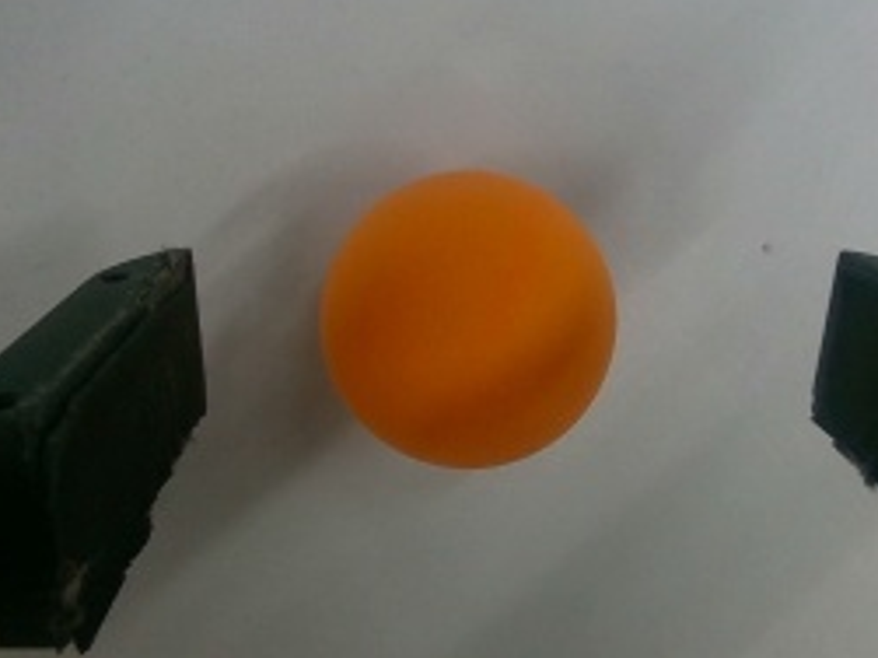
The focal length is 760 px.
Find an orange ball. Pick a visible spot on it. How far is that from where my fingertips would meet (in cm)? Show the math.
Where the fingertips would meet: pixel (509, 292), depth ≈ 11.4 cm
Orange ball: pixel (466, 320), depth ≈ 9.7 cm
Ahead = object depth - fingertip depth = 9.7 - 11.4 = -1.7 cm
Right of the fingertips ≈ -0.7 cm
Down from the fingertips ≈ 0.2 cm
Distance = √(ahead² + right² + down²) = √((-1.7)² + (-0.7)² + 0.2²) = 1.8 cm
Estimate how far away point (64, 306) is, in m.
0.078
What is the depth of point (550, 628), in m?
0.147
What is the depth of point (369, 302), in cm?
9.6
